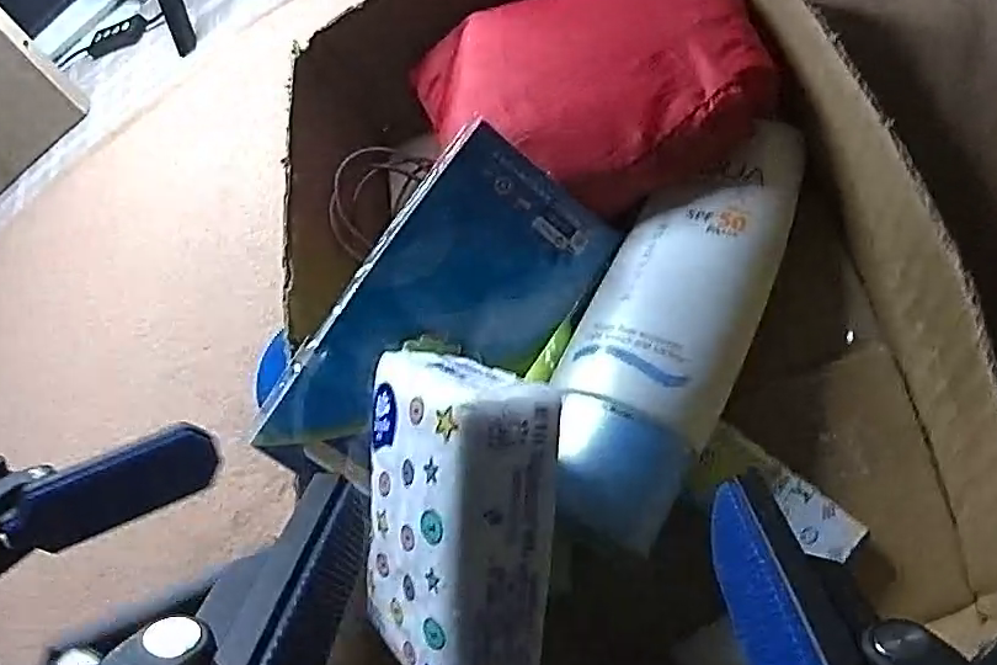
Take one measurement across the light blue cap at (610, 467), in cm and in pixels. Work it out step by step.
Real size: about 3.0 cm
Edges: (582, 530), (634, 414)
Size in pixels = sqrt((634 - 582)^2 + (530 - 414)^2) = 127 px
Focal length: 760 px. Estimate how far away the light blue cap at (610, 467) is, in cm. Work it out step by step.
Distance from the camera = focal length * real size / size in pixels = 760 * 3.0 / 127 = 18.0 cm
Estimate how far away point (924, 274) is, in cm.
16.7
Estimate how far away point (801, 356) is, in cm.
21.4
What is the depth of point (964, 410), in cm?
15.7
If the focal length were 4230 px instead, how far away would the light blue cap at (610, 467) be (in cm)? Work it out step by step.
Distance from the camera = focal length * real size / size in pixels = 4230 * 3.0 / 127 = 99.9 cm
